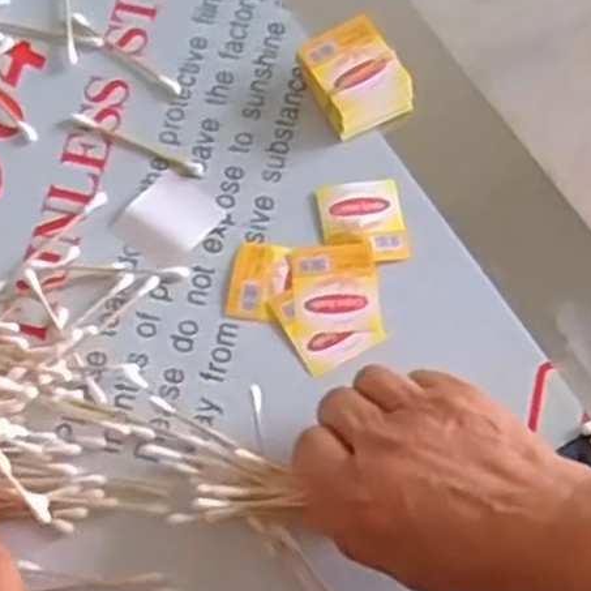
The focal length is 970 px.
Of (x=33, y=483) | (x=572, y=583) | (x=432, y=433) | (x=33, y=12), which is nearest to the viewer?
(x=572, y=583)

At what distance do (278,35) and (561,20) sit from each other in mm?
645

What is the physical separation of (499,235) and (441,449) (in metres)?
0.146

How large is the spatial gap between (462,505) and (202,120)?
24.4cm

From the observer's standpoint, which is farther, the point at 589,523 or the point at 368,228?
the point at 368,228

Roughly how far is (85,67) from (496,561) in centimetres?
32.2

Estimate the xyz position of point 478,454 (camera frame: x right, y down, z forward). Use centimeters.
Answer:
(6.8, 5.9, 35.8)

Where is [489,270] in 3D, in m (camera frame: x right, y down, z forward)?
(0.092, -0.011, 0.462)

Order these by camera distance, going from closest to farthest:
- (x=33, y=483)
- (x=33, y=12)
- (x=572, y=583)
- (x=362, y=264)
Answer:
(x=572, y=583) → (x=33, y=483) → (x=362, y=264) → (x=33, y=12)

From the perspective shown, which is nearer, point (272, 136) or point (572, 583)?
point (572, 583)

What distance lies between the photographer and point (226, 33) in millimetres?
516

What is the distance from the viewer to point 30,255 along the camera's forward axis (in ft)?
1.528

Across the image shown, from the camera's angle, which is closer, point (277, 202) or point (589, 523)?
point (589, 523)

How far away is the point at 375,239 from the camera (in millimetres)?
465

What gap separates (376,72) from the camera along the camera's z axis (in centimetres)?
47.8

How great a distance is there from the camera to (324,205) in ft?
1.556

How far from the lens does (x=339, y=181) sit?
0.480 m

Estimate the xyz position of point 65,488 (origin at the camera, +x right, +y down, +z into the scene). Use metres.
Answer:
(-0.098, 0.082, 0.411)

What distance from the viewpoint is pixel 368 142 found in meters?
0.487

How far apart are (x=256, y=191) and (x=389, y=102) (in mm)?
78

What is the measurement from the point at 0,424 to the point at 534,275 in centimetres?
25.0

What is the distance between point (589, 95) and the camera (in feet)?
3.428

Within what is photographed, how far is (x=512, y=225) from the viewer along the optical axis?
47.1cm
